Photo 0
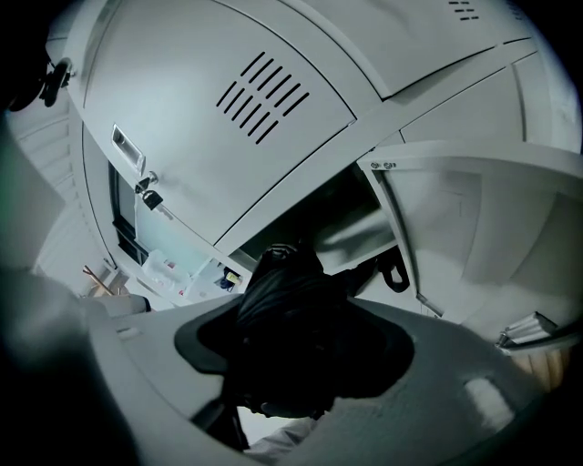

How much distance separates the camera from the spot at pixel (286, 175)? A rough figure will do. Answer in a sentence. The depth at the spot at pixel (286, 175) is 5 in.
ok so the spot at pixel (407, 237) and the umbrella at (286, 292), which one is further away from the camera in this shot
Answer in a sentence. Between the spot at pixel (407, 237) and the umbrella at (286, 292), the object deeper in the scene is the spot at pixel (407, 237).
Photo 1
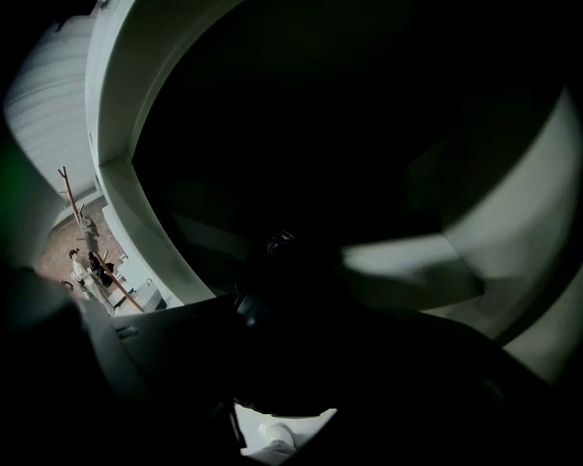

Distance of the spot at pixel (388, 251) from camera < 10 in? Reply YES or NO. YES
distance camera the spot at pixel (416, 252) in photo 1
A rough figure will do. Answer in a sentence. From where the picture was taken, the spot at pixel (416, 252) in photo 1 is about 5 in away.
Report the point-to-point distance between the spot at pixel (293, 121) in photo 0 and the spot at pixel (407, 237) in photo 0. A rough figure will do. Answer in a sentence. The spot at pixel (293, 121) in photo 0 and the spot at pixel (407, 237) in photo 0 are 8 in apart.
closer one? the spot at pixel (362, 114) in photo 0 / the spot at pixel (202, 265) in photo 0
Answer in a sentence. In the comparison between the spot at pixel (362, 114) in photo 0 and the spot at pixel (202, 265) in photo 0, the closer to the camera is the spot at pixel (362, 114) in photo 0.
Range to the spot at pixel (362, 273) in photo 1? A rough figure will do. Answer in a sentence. Looking through the camera, the spot at pixel (362, 273) in photo 1 is about 6 in away.
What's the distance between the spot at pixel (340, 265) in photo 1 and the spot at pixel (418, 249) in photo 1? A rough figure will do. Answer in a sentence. The spot at pixel (340, 265) in photo 1 and the spot at pixel (418, 249) in photo 1 are 4 in apart.
